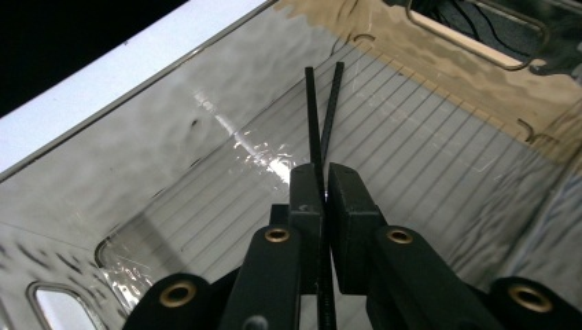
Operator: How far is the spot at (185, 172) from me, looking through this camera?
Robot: roughly 7.7 in
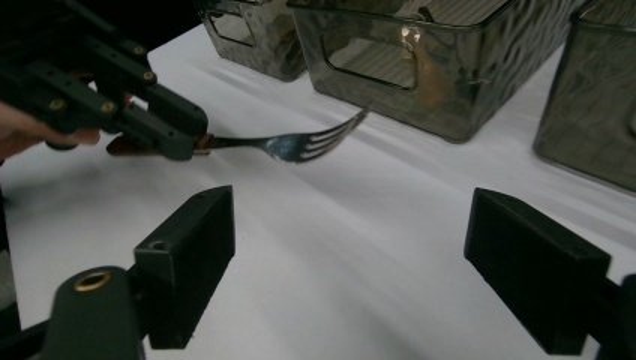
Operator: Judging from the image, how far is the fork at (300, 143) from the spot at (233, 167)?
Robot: roughly 4.0 in
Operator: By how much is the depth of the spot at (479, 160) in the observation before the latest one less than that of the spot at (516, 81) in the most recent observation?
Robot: 1.3 in
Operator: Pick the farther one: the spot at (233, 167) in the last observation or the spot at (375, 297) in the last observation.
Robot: the spot at (233, 167) in the last observation
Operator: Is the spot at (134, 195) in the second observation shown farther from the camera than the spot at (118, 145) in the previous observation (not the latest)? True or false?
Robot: true
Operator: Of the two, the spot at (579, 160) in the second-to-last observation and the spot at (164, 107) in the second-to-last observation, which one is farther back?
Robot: the spot at (579, 160) in the second-to-last observation
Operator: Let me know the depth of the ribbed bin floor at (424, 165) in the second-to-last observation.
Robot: roughly 7.5 in
